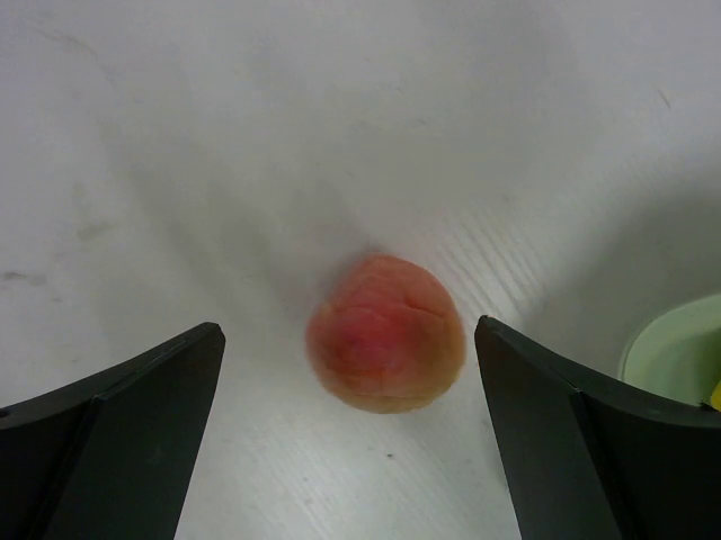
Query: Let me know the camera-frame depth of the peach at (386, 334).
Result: 17.4 centimeters.
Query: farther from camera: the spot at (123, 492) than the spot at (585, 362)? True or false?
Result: False
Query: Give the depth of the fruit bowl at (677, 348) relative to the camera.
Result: The fruit bowl at (677, 348) sits about 18.5 centimeters away.
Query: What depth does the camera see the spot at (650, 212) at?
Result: I'd say 20.6 centimeters.
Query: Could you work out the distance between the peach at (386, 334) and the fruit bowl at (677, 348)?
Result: Estimated: 12.5 centimeters.
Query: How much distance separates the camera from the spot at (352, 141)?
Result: Its depth is about 20.9 centimeters.
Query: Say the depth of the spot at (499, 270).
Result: Close to 20.9 centimeters.
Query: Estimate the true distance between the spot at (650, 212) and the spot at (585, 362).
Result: Close to 7.7 centimeters.
